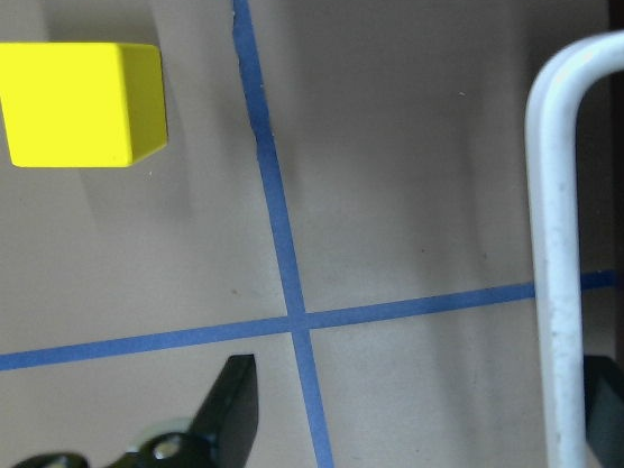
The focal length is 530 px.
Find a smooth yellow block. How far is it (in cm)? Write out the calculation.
Pixel: (83, 103)
Endpoints: (84, 42), (84, 167)
Apparent size = 167 − 42 = 125 px
True size ≈ 4.9 cm
Depth = focal length × true size ÷ apparent size = 530 × 4.9 ÷ 125 = 20.8 cm
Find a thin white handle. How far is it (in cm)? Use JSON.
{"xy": [556, 267], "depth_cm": 13.5}
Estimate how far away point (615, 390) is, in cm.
11.9
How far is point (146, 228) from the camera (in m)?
0.274
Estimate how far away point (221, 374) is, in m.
0.127
